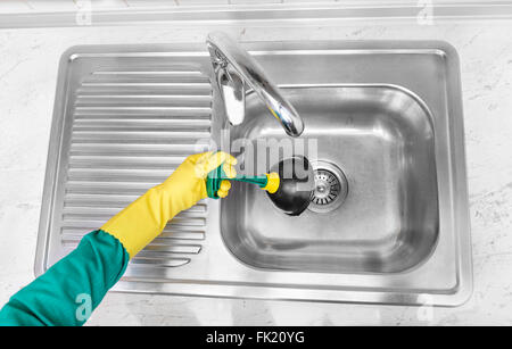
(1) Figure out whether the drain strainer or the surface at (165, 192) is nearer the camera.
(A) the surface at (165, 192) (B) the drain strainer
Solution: (A) the surface at (165, 192)
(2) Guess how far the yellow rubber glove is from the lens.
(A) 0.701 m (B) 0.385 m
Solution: (A) 0.701 m
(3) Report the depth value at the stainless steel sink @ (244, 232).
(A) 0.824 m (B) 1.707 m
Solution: (A) 0.824 m
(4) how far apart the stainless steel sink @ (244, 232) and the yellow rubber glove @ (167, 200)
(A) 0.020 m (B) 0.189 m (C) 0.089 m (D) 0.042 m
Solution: (B) 0.189 m
